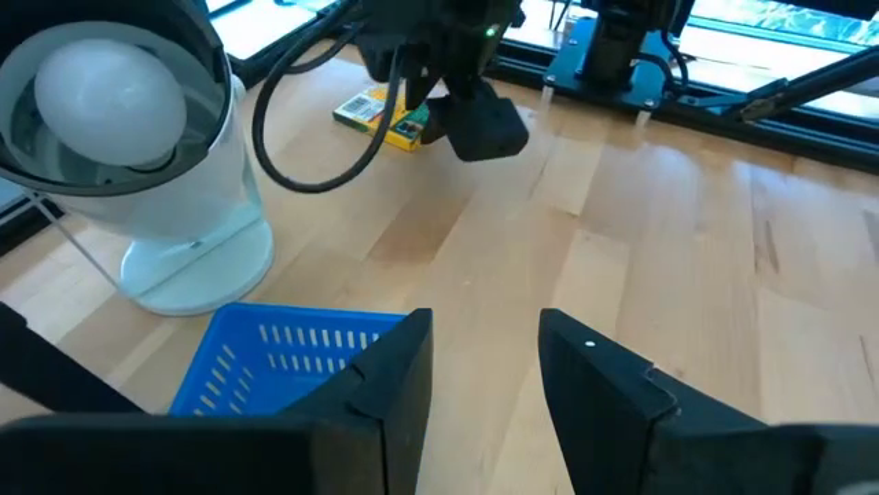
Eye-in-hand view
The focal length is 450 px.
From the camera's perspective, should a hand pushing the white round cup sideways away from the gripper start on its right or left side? right
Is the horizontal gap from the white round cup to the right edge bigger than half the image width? yes
